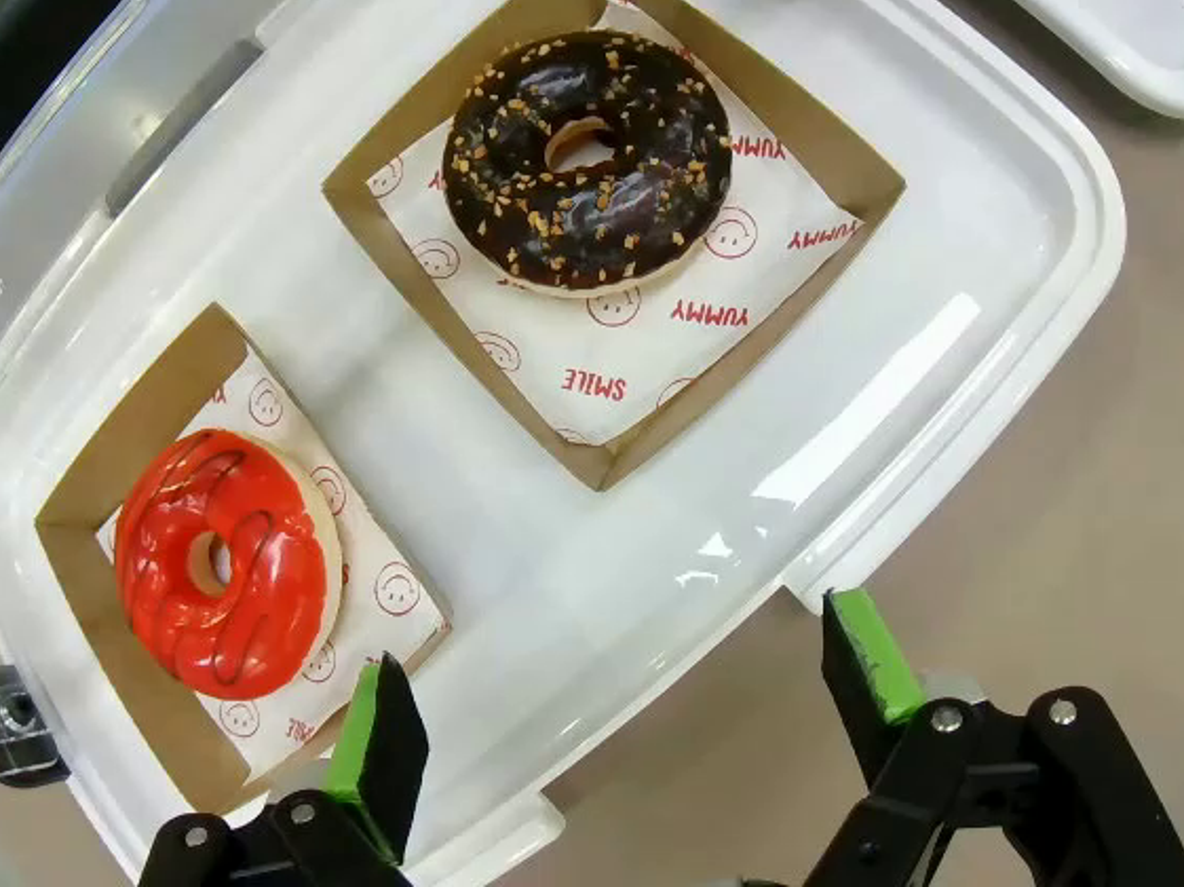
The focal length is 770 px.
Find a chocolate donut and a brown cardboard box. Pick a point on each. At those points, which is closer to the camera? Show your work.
Chocolate donut: at (587, 231), depth ≈ 22.0 cm
Brown cardboard box: at (564, 1), depth ≈ 24.7 cm
Comparison: 22.0 < 24.7
Closer: chocolate donut
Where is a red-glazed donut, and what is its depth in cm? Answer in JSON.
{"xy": [235, 643], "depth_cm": 23.3}
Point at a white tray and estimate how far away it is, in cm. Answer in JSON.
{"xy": [587, 596], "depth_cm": 23.6}
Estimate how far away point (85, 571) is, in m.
0.265
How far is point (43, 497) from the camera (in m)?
0.294
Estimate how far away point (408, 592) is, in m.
0.250
